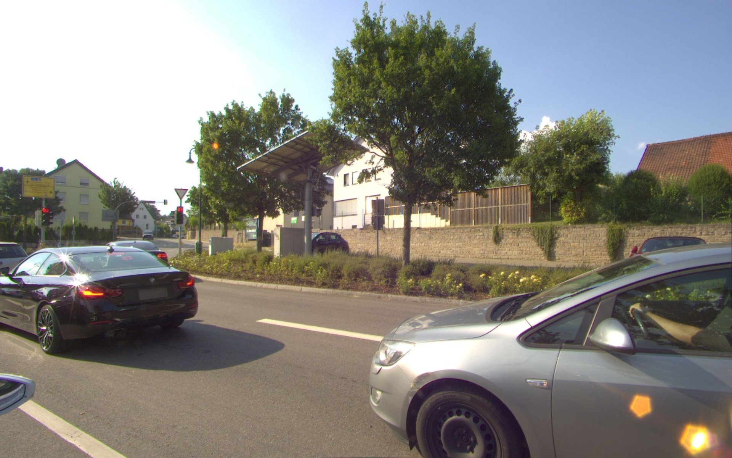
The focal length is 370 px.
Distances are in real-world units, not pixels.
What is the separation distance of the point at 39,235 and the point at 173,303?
54.7 m

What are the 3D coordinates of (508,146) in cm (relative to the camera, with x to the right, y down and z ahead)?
(352, -213, 924)

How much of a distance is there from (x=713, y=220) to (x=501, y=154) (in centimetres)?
1515

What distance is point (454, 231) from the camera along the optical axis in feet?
85.5

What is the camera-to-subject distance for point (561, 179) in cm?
1949

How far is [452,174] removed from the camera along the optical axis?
437 inches

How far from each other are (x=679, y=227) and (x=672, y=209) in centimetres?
177

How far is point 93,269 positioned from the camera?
209 inches

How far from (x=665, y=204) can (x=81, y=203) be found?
7283 cm

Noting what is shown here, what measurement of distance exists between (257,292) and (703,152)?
4009cm

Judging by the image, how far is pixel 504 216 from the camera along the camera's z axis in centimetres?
2557

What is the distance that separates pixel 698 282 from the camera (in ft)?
6.19

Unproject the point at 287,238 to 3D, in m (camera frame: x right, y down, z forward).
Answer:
(-3.31, 0.10, 15.72)

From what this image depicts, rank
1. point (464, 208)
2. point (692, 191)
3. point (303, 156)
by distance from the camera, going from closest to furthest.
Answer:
1. point (303, 156)
2. point (692, 191)
3. point (464, 208)

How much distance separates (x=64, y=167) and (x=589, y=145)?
7041 centimetres

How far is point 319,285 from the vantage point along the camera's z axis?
35.4 ft

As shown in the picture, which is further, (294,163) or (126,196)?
(126,196)

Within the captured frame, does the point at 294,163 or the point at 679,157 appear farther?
the point at 679,157

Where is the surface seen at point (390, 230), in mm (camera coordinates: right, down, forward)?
(2016, -421, 30641)

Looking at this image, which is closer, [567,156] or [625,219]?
[567,156]

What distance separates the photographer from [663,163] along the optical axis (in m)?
34.0

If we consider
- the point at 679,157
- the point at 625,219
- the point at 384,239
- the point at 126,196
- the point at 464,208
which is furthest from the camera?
the point at 126,196

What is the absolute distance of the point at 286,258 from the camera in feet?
44.6
